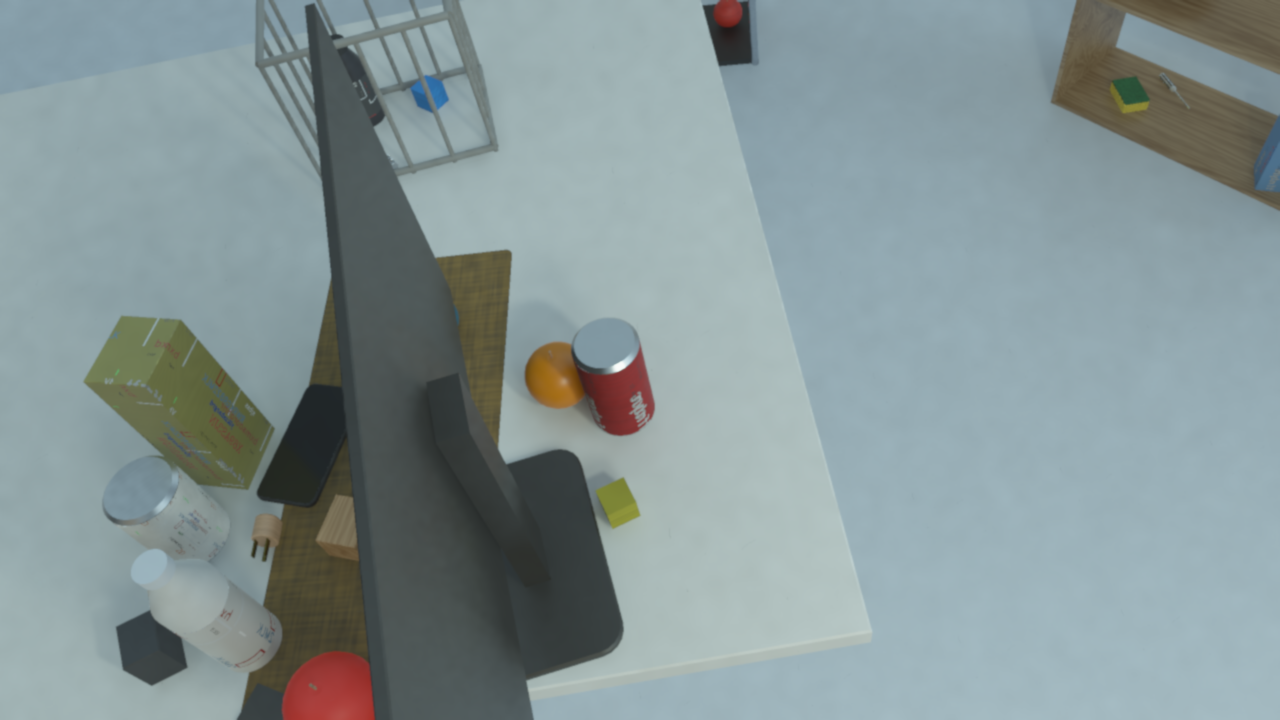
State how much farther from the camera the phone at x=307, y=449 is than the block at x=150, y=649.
15.3 cm.
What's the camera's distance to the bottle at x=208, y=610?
82.7 cm.
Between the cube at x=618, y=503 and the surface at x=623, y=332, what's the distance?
16.2 cm.
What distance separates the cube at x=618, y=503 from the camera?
93.3 cm.
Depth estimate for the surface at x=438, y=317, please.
89.6 cm.
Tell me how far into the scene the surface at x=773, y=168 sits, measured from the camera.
240.7 cm.
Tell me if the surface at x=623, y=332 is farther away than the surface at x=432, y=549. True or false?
True.
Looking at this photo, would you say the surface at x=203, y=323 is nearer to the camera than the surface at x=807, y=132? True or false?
True.
